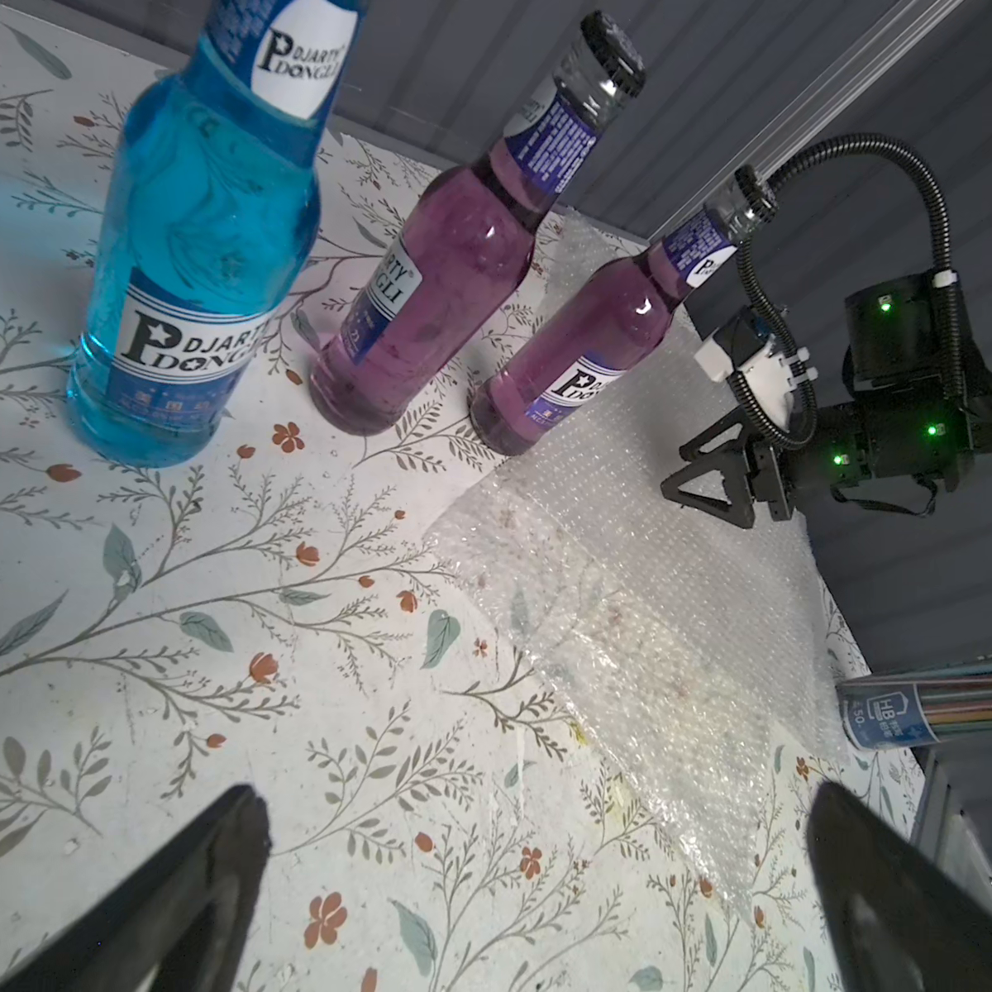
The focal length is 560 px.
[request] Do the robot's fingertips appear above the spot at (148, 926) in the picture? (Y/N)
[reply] Y
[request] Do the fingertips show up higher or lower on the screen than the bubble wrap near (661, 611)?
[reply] lower
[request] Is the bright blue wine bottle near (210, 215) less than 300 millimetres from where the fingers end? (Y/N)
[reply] Y
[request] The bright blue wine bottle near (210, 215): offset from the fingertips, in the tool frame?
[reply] 88 millimetres to the left / 84 millimetres up / 106 millimetres forward
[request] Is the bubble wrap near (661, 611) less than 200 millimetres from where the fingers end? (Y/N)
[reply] N
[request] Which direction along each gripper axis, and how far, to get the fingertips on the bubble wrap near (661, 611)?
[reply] 102 millimetres to the right / 184 millimetres down / 288 millimetres forward
